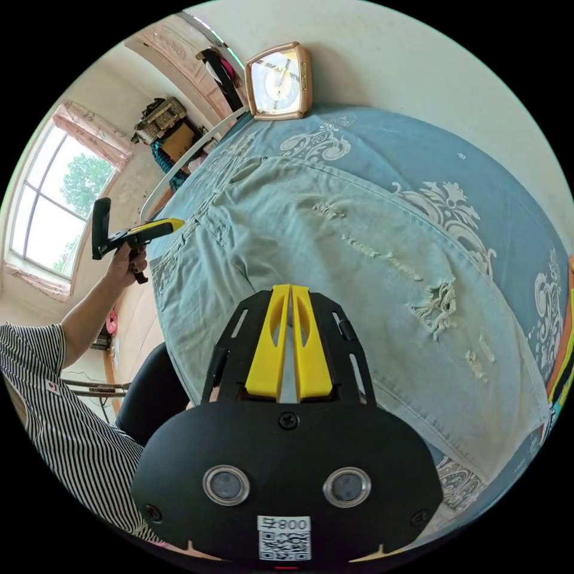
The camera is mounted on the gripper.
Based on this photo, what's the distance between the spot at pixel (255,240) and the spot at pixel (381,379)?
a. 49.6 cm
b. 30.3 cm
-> b.
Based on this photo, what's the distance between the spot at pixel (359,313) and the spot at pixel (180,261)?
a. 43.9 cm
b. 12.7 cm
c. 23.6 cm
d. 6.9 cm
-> a.
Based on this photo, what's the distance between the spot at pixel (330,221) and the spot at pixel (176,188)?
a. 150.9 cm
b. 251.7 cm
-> b.
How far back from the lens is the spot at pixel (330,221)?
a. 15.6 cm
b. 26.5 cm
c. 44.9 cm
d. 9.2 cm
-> b.
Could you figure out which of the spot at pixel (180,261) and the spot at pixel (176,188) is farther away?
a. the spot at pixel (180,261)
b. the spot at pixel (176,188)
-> b.
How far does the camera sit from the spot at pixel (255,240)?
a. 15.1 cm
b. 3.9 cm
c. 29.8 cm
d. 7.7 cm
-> c.
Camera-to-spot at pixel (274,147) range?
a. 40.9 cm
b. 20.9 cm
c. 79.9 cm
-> a.
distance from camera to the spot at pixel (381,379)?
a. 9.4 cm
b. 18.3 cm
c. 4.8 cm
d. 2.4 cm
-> b.
